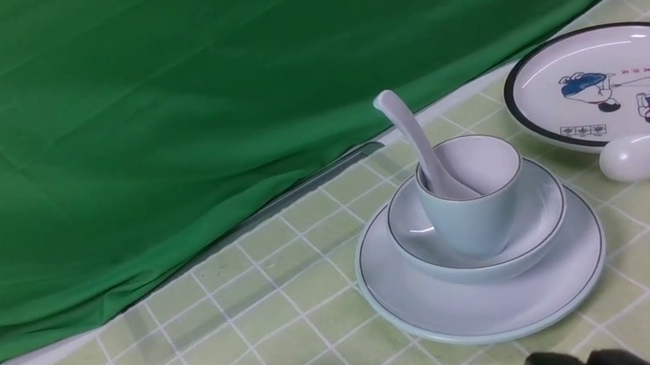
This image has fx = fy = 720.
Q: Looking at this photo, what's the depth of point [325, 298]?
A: 56.8 centimetres.
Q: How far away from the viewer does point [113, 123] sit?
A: 58.1 centimetres.
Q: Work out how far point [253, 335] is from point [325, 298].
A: 6.4 centimetres.
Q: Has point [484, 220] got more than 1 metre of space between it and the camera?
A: Nope.
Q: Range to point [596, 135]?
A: 63.0 centimetres.
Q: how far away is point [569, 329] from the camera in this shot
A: 49.5 centimetres.
